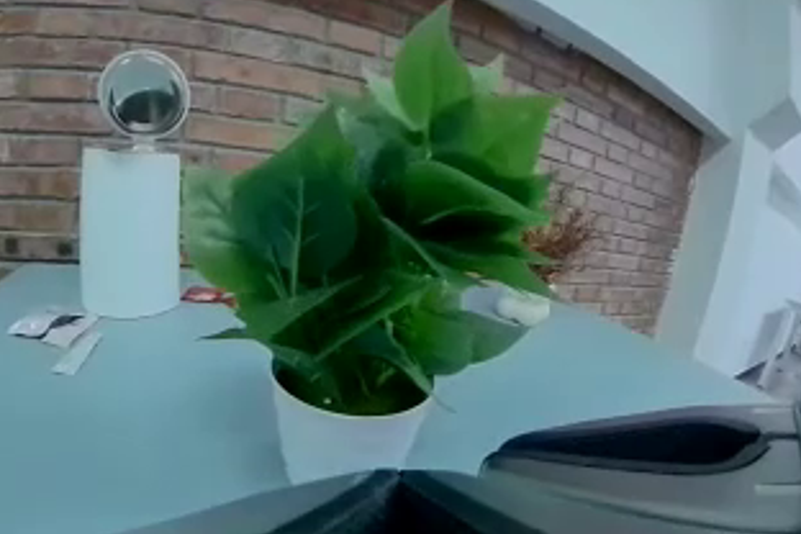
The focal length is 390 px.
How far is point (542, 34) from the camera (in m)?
0.845
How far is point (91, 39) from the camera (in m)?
0.497
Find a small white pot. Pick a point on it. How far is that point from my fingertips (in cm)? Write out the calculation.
Where the fingertips would meet: at (415, 465), depth ~ 11.0 cm
Small white pot: at (324, 445), depth ~ 21.0 cm
Ahead = object depth - fingertip depth = 21.0 - 11.0 = 10.0 cm
Right of the fingertips ~ -4.4 cm
Down from the fingertips ~ 3.7 cm
Total distance = sqrt(ahead**2 + right**2 + down**2) = sqrt(10.0**2 + (-4.4)**2 + 3.7**2) = 11.5 cm
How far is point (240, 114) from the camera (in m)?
0.646
